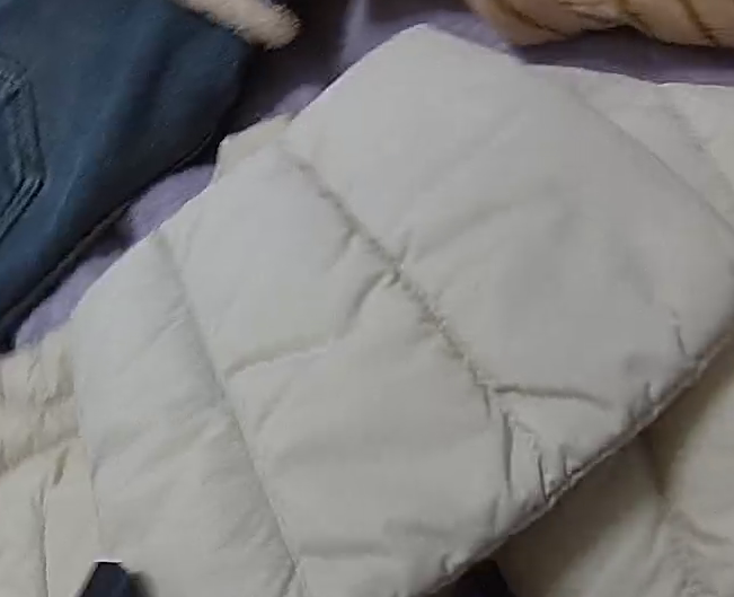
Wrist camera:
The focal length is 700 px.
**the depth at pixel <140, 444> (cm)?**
14.0 centimetres

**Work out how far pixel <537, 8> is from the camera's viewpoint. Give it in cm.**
18.9 centimetres

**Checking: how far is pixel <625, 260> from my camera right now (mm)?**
119 millimetres

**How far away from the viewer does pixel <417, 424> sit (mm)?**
115 millimetres

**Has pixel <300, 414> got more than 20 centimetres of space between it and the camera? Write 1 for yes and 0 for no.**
0

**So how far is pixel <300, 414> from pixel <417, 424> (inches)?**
0.9 inches

